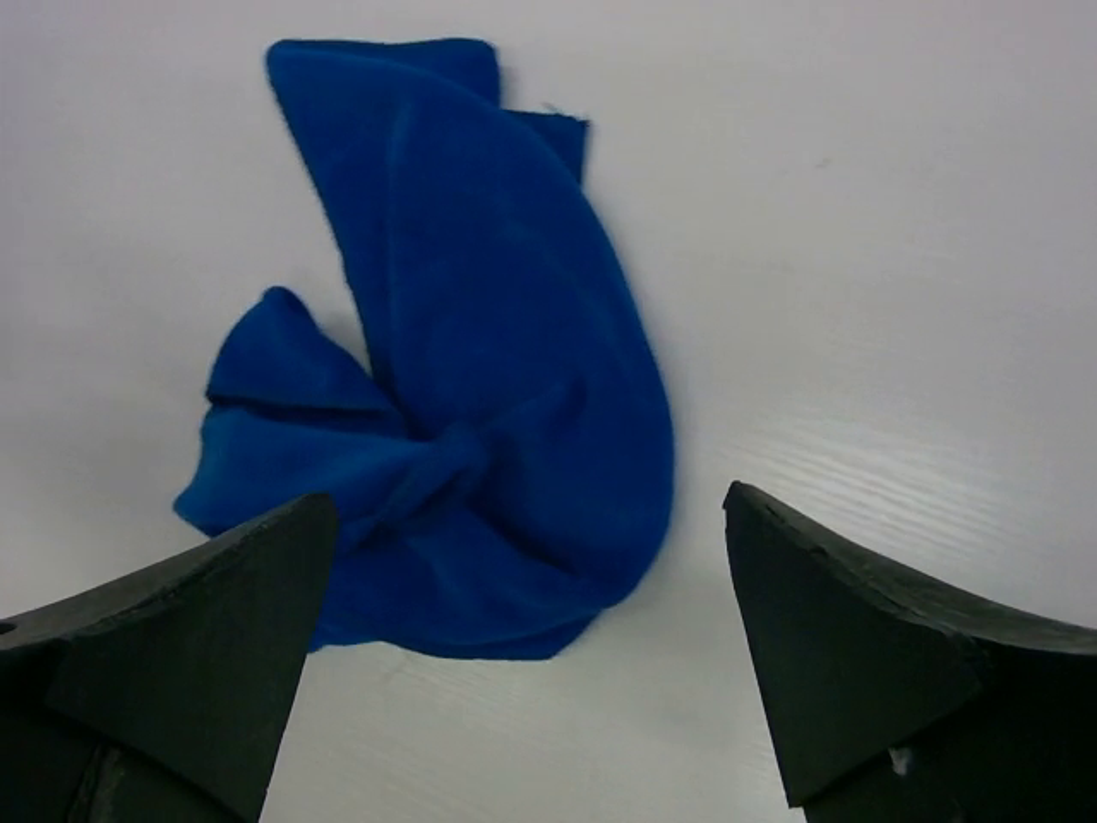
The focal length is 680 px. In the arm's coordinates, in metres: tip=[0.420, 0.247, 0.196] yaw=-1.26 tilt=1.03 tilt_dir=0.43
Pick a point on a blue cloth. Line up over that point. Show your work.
Blue cloth: at (497, 470)
Going straight down, the gripper lands at: (609, 499)
Offset right in the image ≈ -0.047 m
Offset up in the image ≈ 0.013 m
Image right, in the arm's axes = (cos(yaw), sin(yaw)) = (cos(-1.26), sin(-1.26)) = (0.306, -0.952)
Image up, in the arm's axes = (-sin(yaw), cos(yaw)) = (0.952, 0.306)
Move = offset right * image right + offset up * image up = -0.047 * (0.306, -0.952) + 0.013 * (0.952, 0.306) = (-0.002, 0.049) m
New position = tip + move = (0.420, 0.247) + (-0.002, 0.049) = (0.418, 0.296) m
Distance to move = sqrt((-0.002)^2 + 0.049^2) = 0.049 m
Lined up already (within 0.02 m)? 0.049 >= 0.02, so no
